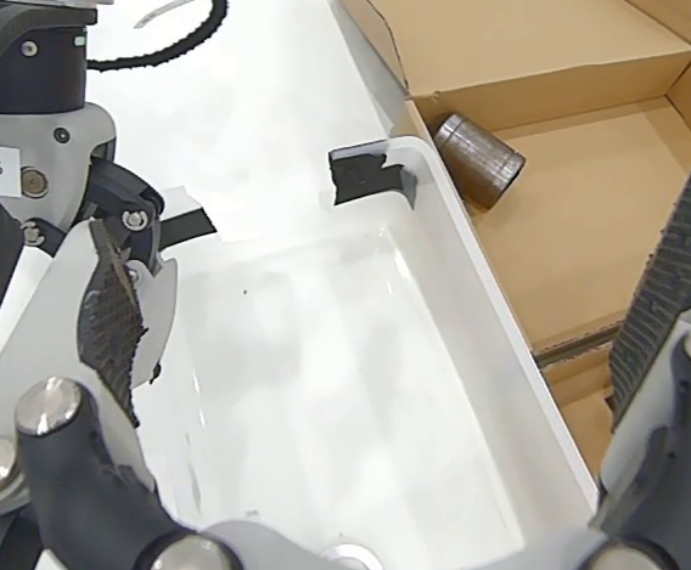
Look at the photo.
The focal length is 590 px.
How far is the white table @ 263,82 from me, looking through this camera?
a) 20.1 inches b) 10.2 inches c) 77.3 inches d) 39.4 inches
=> a) 20.1 inches
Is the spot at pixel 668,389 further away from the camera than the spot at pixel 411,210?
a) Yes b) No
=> b) No
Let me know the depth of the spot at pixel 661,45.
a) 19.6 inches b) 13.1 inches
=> a) 19.6 inches
